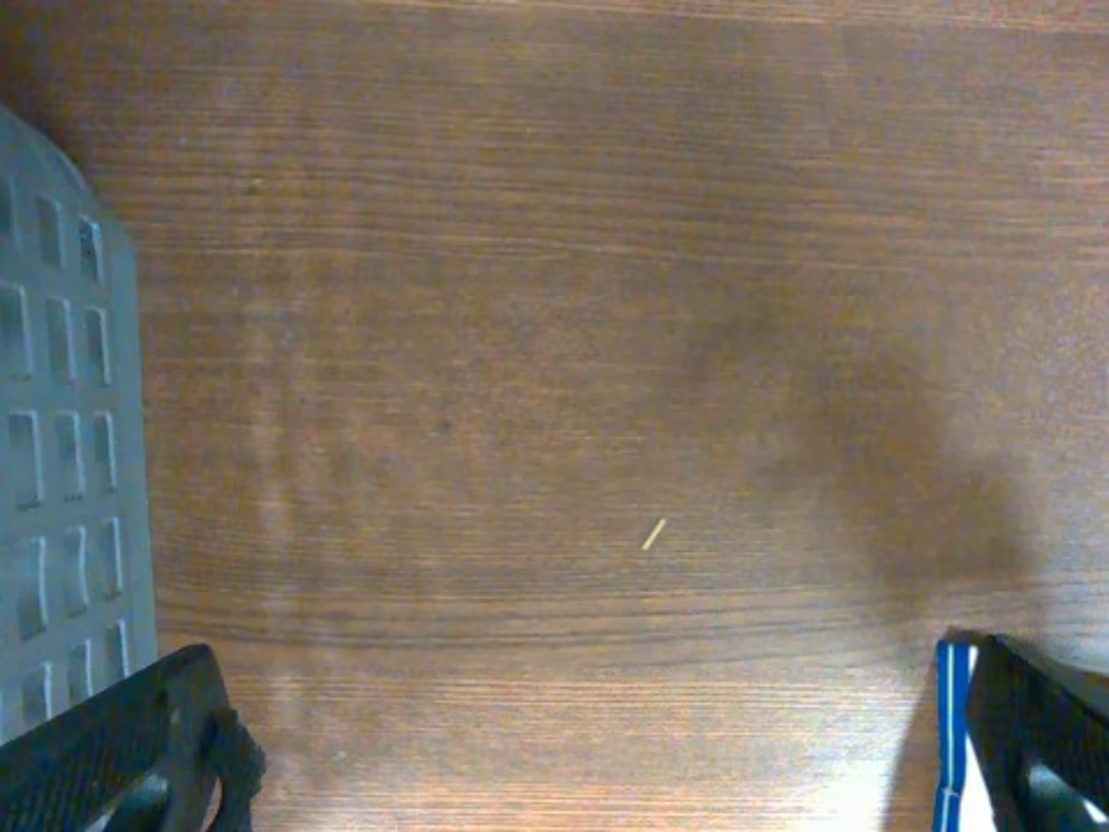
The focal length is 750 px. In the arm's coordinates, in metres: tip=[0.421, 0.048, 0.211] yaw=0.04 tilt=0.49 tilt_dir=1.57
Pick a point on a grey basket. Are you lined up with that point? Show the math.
Grey basket: pixel (8, 581)
Going straight down, the gripper lands at: (589, 513)
Gap right in the picture ≈ -0.170 m
Gap up in the picture ≈ -0.012 m
Picture right, in the arm's axes = (cos(yaw), sin(yaw)) = (cos(0.04), sin(0.04)) = (0.999, 0.040)
Picture up, in the arm's axes = (-sin(yaw), cos(yaw)) = (-0.040, 0.999)
Move = gap right × picture right + gap up × picture up = -0.170 × (0.999, 0.040) + (-0.012) × (-0.040, 0.999) = (-0.169, -0.019) m
Goal = tip + move = (0.421, 0.048) + (-0.169, -0.019) = (0.252, 0.029) m
Length of the move = √((-0.169)² + (-0.019)²) = 0.170 m
Lined up (within 0.02 m)? 0.170 ≥ 0.02, so no
